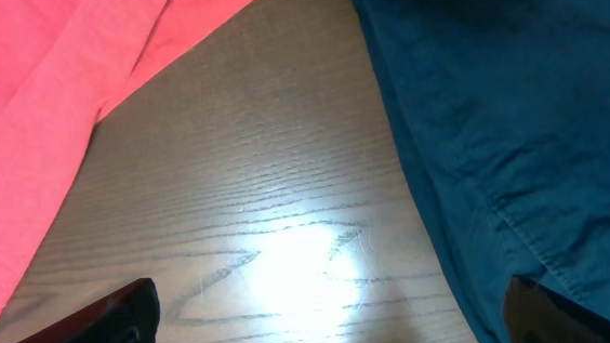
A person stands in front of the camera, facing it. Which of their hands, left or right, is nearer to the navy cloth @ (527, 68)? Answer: Left.
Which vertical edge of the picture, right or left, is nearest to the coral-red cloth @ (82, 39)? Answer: Left.
